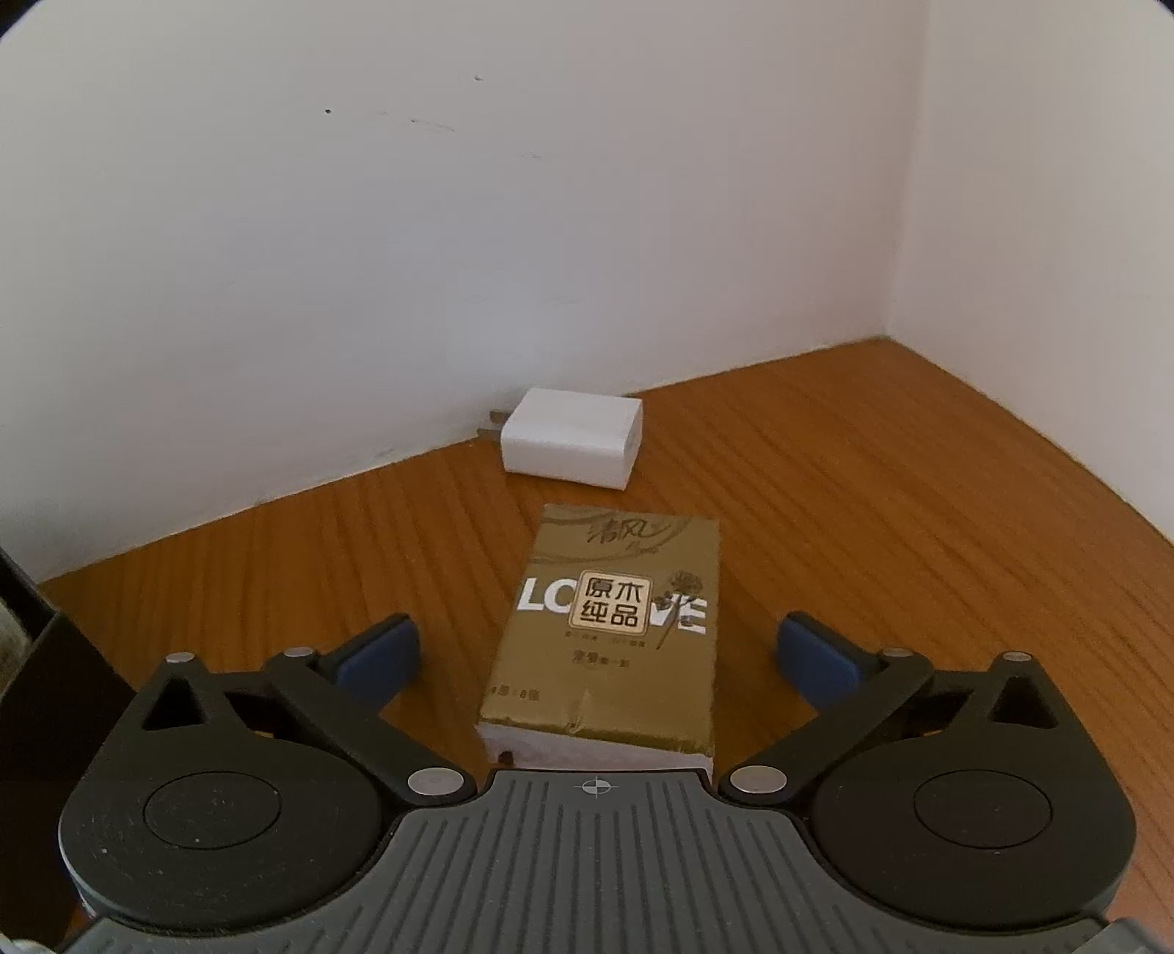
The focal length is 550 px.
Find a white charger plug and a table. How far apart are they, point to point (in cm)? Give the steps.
White charger plug: pixel (573, 439), depth ≈ 17.3 cm
Table: pixel (918, 514), depth ≈ 16.3 cm
Difference across the image ≈ 11.8 cm
Depth difference = 17.3 − 16.3 = 1.0 cm
Straight-line distance = √(difference across the image² + depth difference²) = √(11.8² + 1.0²) = 11.8 cm
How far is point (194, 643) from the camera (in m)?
0.129
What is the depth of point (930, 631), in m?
0.128
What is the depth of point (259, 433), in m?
0.168
